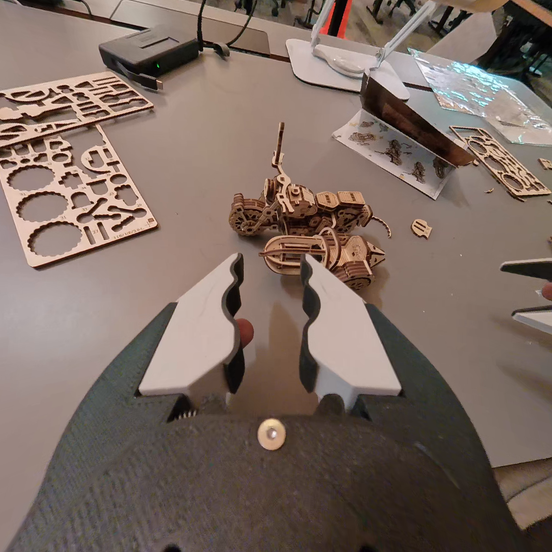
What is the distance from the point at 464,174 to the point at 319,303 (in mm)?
400

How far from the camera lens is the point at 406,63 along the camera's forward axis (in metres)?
0.53

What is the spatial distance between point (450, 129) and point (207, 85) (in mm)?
410

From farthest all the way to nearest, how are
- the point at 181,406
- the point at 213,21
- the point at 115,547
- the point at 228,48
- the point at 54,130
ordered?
the point at 213,21
the point at 228,48
the point at 54,130
the point at 181,406
the point at 115,547

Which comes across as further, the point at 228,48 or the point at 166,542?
the point at 228,48

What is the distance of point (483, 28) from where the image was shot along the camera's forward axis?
1.77 metres

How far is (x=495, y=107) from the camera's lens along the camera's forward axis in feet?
1.64

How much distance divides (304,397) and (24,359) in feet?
0.59

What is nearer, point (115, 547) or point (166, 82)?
point (115, 547)

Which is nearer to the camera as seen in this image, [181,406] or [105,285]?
[181,406]

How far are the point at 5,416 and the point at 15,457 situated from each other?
0.075 feet

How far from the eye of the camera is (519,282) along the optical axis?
25.8cm

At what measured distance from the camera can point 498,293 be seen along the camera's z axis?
0.24 metres

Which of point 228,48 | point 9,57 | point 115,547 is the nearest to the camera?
point 115,547

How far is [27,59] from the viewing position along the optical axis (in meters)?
0.28

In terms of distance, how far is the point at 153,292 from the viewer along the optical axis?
0.583 feet

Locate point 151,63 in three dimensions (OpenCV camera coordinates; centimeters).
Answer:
(-16.0, -27.0, 29.9)

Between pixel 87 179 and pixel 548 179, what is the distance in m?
0.65

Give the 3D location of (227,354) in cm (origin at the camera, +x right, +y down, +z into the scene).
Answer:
(-1.5, 2.4, 7.2)

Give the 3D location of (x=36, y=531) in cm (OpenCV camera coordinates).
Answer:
(-4.2, 4.5, 4.1)

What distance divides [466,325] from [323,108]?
13.90 inches

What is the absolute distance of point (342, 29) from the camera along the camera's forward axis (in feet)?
7.76

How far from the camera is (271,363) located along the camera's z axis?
170 millimetres
